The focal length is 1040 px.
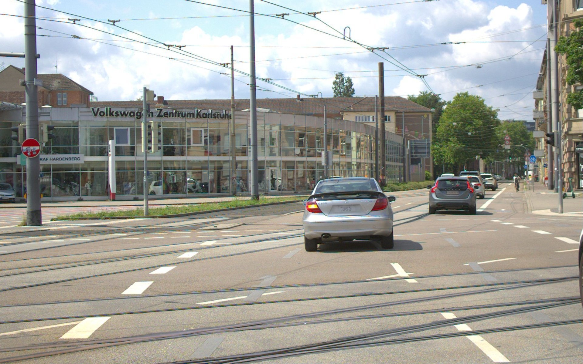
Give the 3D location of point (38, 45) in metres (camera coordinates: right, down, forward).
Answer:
(-7.81, -4.10, 32.39)

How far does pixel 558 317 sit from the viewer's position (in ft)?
34.4

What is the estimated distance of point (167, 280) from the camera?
14382 millimetres

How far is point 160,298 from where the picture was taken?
12451mm

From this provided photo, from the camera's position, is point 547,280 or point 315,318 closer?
point 315,318

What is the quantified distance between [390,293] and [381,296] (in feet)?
1.19

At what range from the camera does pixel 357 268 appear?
1576 centimetres

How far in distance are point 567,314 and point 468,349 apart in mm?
2556

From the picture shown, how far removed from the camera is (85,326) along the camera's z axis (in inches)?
398

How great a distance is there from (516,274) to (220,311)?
17.8 ft

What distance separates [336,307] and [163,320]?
1.98 metres

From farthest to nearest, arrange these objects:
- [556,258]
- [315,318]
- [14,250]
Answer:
[14,250] > [556,258] > [315,318]

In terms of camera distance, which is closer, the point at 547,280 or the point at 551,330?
the point at 551,330

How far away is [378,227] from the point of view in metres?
18.7

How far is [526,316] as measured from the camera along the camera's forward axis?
10419mm

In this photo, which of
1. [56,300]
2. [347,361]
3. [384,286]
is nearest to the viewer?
[347,361]

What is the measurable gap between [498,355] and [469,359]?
0.28 m

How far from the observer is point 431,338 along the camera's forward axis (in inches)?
363

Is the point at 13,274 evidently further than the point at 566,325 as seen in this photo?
Yes

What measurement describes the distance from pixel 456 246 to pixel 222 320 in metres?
10.0

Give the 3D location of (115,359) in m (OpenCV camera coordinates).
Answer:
(-1.39, 1.43, 8.27)

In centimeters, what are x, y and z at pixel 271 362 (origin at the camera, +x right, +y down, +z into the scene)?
(-14, 141, 803)

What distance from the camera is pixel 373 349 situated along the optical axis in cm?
863
